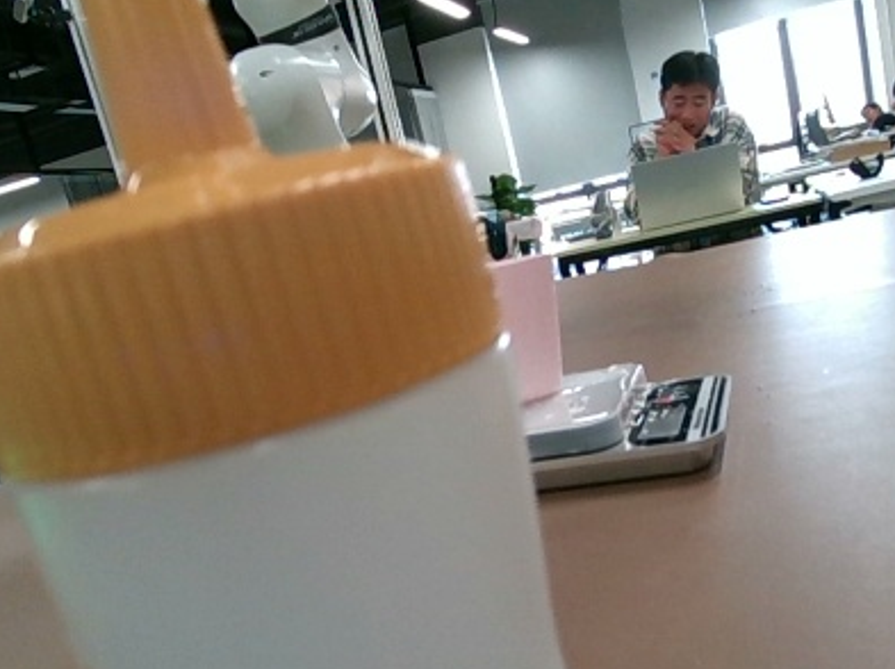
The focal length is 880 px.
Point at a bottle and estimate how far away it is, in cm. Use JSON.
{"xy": [233, 360], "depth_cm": 6.5}
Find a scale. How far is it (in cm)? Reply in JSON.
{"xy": [613, 426], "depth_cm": 47.0}
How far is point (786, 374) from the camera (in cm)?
61.3
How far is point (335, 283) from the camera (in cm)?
6.7
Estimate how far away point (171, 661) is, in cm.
7.7
